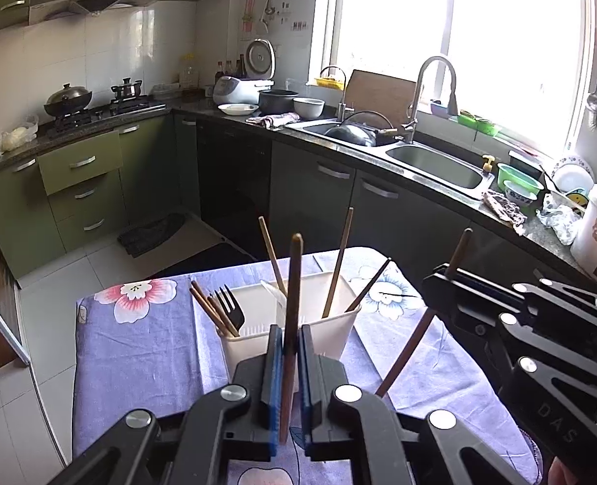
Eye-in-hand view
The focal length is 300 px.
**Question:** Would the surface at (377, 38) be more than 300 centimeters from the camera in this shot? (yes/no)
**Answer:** No

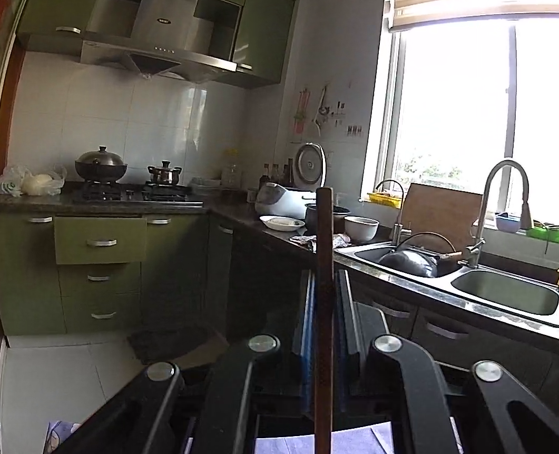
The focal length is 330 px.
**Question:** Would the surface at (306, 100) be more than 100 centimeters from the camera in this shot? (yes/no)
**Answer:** Yes

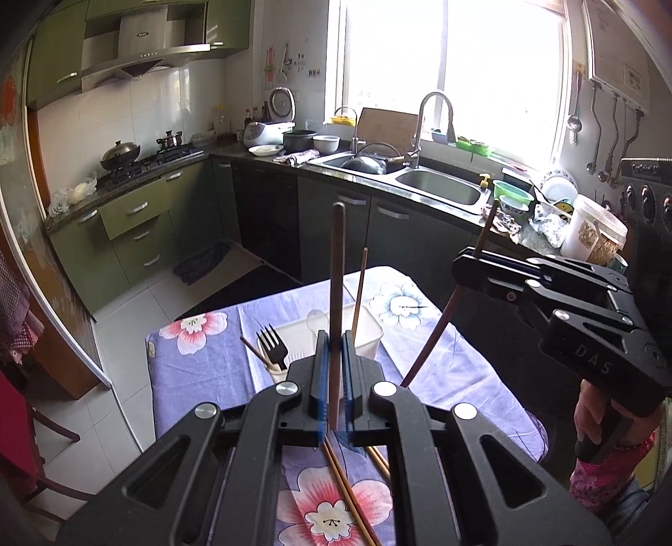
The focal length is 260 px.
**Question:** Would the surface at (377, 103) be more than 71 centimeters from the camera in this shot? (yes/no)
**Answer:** Yes

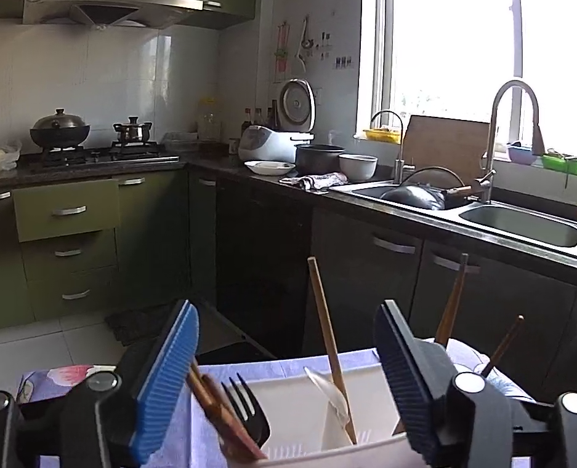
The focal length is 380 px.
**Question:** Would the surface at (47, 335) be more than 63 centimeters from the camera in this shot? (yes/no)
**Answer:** Yes

